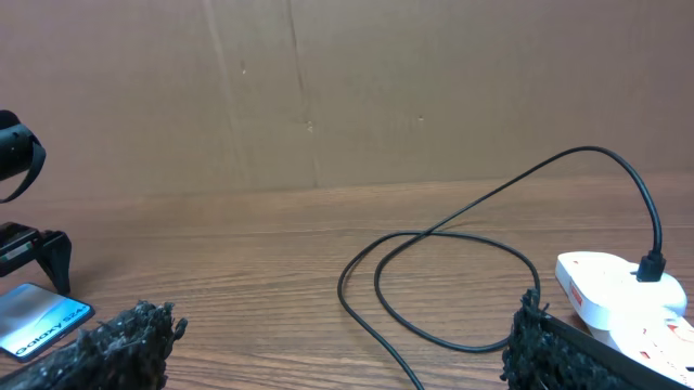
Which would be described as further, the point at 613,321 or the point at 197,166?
the point at 197,166

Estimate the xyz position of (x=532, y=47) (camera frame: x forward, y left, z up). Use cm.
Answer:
(50.9, -27.6, 21.4)

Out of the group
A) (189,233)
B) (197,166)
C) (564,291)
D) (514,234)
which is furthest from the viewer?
(197,166)

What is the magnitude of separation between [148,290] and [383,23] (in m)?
0.500

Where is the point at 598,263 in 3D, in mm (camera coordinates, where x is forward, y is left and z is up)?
(333, -243, -67)

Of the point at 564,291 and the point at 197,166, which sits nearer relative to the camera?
the point at 564,291

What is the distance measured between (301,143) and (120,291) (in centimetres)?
35.7

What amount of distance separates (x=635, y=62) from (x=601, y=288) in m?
0.398

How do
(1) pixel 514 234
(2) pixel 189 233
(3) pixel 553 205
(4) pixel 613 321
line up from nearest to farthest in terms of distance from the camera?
1. (4) pixel 613 321
2. (1) pixel 514 234
3. (3) pixel 553 205
4. (2) pixel 189 233

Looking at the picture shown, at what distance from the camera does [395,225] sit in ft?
1.652

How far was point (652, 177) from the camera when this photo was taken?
1.747 ft

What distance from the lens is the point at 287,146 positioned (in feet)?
2.118

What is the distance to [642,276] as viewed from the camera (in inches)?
10.72

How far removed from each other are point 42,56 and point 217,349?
26.81 inches

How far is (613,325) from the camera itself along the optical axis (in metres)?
0.269

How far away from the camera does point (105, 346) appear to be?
0.223 ft

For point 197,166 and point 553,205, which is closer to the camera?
point 553,205

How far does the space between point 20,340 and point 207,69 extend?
45.7 centimetres

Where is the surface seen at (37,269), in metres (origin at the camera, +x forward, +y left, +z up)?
(0.527, 0.463, -0.114)

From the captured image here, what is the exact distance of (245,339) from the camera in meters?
0.347

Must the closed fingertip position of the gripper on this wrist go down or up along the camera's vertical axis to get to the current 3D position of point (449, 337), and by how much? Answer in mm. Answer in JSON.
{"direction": "down", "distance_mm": 96}

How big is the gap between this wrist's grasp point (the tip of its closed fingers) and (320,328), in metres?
0.272

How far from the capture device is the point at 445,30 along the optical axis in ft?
1.714

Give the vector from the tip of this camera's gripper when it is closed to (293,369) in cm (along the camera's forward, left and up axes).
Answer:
(21.4, 4.4, -12.1)

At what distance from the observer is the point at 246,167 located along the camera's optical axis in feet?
2.224

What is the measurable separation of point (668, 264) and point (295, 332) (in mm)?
388

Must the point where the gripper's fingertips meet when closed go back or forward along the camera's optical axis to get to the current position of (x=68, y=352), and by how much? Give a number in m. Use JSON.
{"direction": "back", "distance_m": 0.032}
